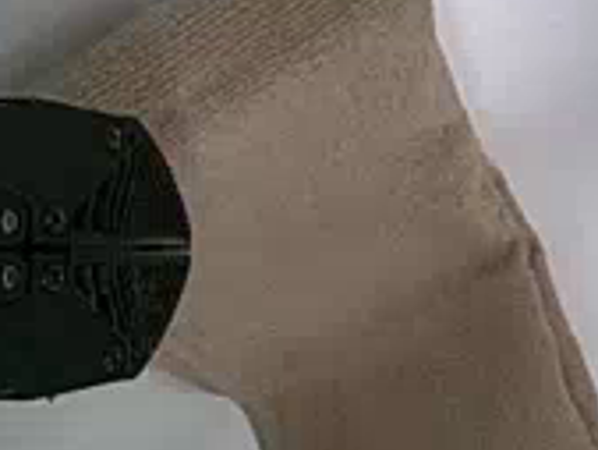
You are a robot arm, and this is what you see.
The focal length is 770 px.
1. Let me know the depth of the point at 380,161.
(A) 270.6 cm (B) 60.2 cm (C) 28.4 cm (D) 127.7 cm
(C) 28.4 cm
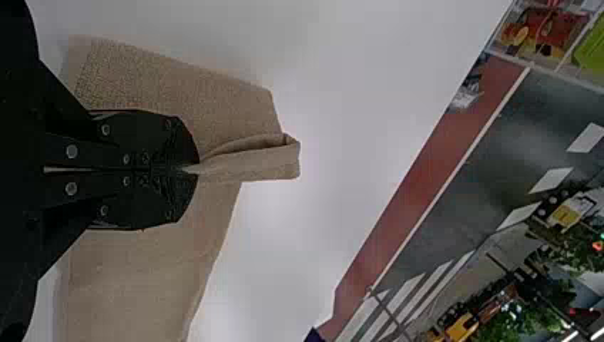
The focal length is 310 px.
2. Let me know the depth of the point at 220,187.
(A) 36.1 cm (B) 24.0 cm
(A) 36.1 cm
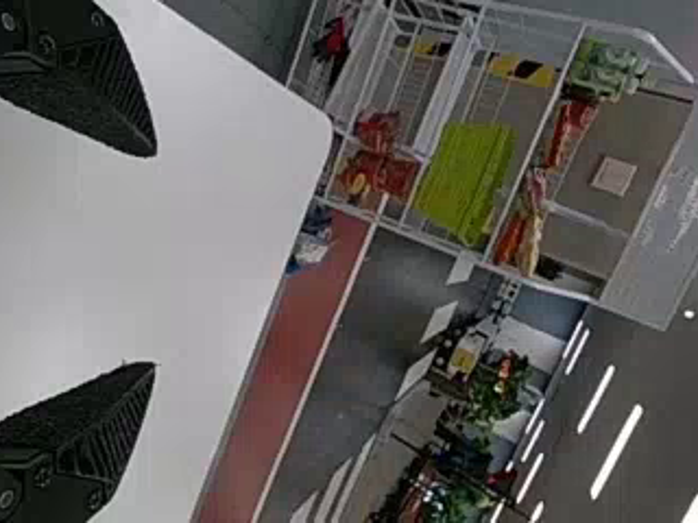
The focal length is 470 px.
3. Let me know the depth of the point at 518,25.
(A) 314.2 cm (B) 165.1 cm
(B) 165.1 cm
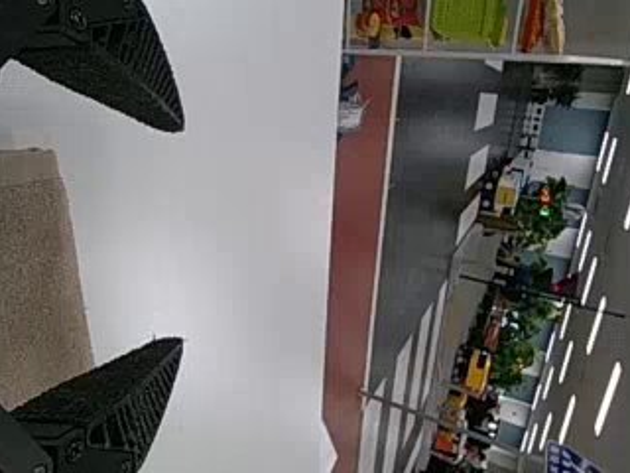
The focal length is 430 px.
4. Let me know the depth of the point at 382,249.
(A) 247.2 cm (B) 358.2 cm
(B) 358.2 cm
